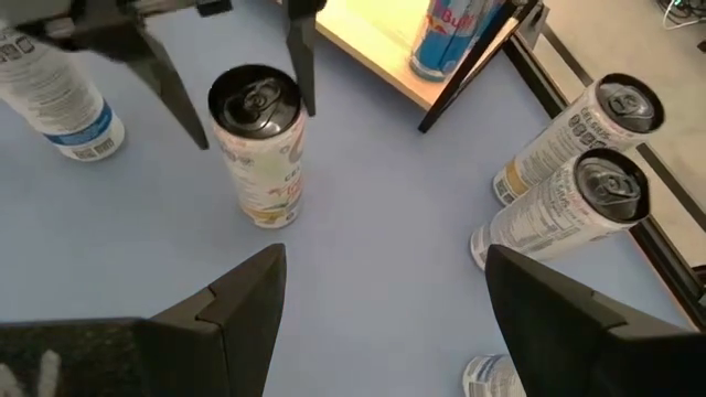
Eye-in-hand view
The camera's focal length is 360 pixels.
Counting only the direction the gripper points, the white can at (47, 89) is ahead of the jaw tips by 16.9 cm.
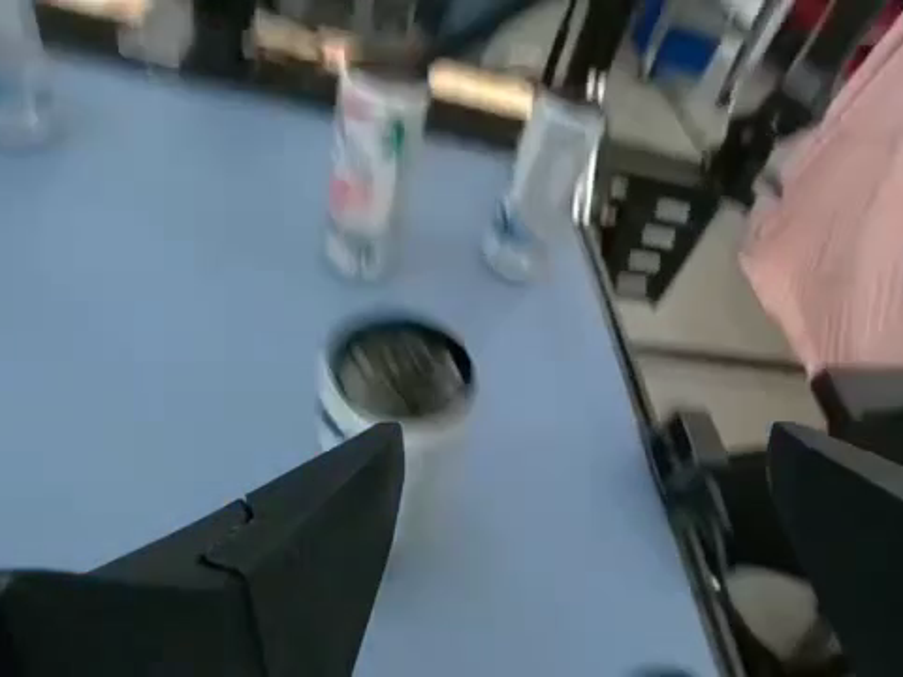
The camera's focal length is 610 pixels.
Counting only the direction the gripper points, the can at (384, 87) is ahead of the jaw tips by 32.0 cm.
